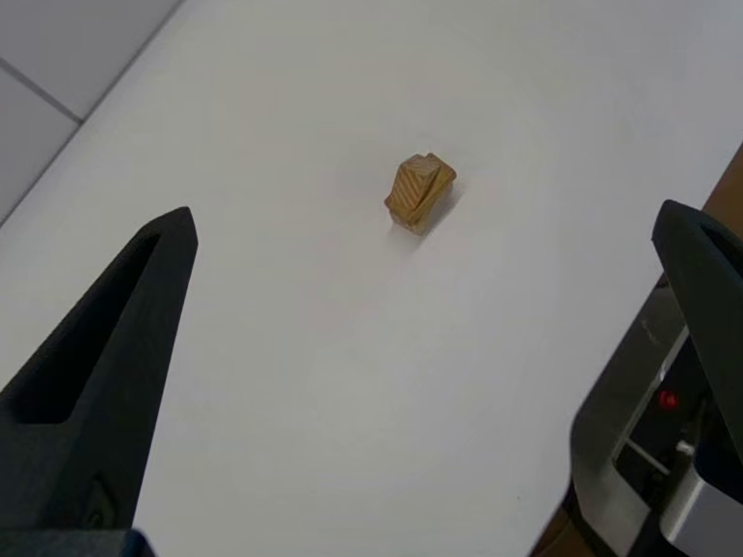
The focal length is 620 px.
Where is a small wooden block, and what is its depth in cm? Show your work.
Position in the image: (423, 173)
Endpoints: (398, 222), (437, 156)
Apparent span = sqrt((437 - 398)^2 + (222 - 156)^2) = 77 px
True span: about 6.6 cm
Depth = focal length * true span / apparent span = 620 * 6.6 / 77 = 53.1 cm
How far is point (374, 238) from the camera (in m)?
0.57
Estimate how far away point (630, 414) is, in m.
0.49
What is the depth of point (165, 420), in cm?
55.8
